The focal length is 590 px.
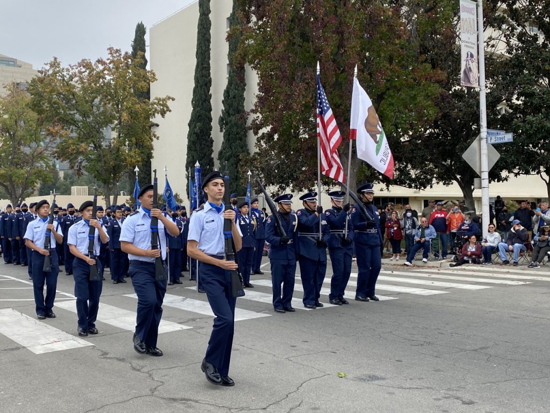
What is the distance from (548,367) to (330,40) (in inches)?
629

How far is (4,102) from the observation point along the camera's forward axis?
43.5 m

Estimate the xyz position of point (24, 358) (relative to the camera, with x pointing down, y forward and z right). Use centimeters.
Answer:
(178, 693, -292)

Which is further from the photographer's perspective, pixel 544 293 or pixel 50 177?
pixel 50 177

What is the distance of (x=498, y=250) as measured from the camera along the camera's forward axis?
17.6m

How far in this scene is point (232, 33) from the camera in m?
23.5

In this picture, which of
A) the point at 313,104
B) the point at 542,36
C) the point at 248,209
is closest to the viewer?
the point at 248,209

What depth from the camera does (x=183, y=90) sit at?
47.8 metres

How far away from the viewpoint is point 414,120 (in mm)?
22078

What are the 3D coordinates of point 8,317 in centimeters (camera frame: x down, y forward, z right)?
(183, 980, -441)

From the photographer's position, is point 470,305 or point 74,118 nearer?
point 470,305

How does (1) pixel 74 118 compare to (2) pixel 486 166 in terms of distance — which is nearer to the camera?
(2) pixel 486 166

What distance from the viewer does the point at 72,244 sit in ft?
27.6

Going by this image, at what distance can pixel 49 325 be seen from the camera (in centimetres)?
898

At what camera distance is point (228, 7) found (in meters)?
43.5

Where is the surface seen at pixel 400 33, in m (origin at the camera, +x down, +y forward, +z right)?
(-6.07, 20.81, 4.43)

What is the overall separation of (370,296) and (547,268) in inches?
295

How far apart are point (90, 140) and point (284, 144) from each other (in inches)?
520

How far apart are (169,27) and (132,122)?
19.1 meters

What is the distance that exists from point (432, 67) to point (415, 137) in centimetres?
301

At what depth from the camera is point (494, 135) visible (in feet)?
57.2

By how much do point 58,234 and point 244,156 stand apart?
78.7 feet

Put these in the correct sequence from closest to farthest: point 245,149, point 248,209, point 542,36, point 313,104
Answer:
1. point 248,209
2. point 313,104
3. point 542,36
4. point 245,149
